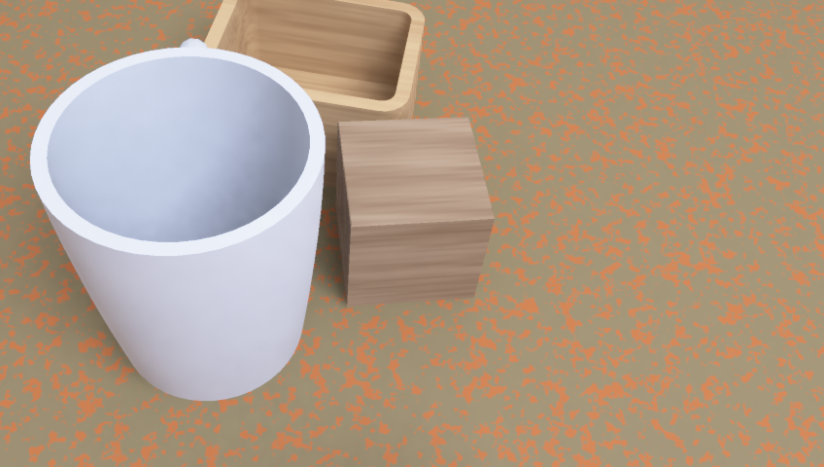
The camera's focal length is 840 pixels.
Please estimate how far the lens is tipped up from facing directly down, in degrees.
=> Approximately 38 deg
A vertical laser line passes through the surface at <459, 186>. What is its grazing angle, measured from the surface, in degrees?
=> Approximately 90 deg
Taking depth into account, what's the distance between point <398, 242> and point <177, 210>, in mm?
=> Approximately 80 millimetres
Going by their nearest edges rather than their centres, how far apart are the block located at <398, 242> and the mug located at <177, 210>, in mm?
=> Approximately 11 millimetres
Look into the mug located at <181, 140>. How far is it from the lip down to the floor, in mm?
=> Approximately 88 millimetres
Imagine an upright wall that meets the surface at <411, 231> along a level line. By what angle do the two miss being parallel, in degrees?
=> Approximately 0 deg
